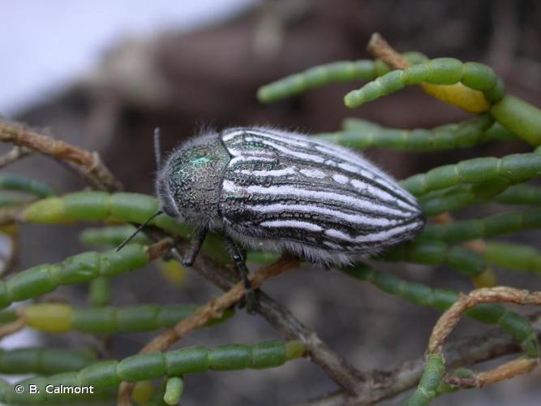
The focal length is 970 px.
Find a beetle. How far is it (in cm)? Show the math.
Position in the image: (284, 197)
Edges: (157, 175), (422, 219)
Span in the image = √((422 - 157)² + (219 - 175)²) = 269 px
Actual span ≈ 2.4 cm
Distance = focal length × actual span / span in the image = 970 × 2.4 / 269 = 8.7 cm
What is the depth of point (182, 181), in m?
0.09
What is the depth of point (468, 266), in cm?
8.1
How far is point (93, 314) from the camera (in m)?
0.08
